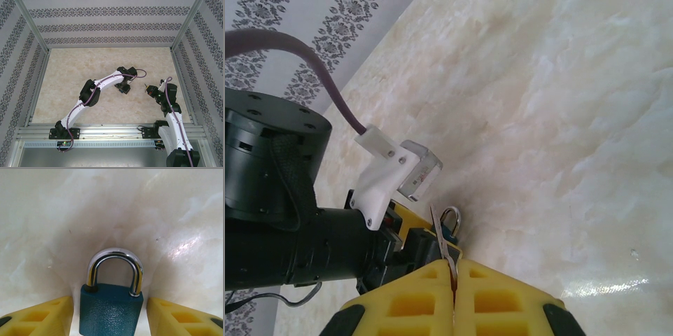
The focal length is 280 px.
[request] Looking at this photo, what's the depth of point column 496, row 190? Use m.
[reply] Roughly 0.268 m.
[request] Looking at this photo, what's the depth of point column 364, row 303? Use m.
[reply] Roughly 0.064 m.
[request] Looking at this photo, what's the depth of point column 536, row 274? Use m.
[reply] Roughly 0.219 m.
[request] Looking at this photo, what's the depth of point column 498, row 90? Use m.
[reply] Roughly 0.296 m.
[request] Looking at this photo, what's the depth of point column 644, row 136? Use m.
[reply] Roughly 0.185 m.
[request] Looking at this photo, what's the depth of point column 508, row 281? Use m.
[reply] Roughly 0.075 m.
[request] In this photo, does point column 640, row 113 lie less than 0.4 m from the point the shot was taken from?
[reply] Yes.
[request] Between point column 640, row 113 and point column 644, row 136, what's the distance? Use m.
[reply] Roughly 0.018 m.
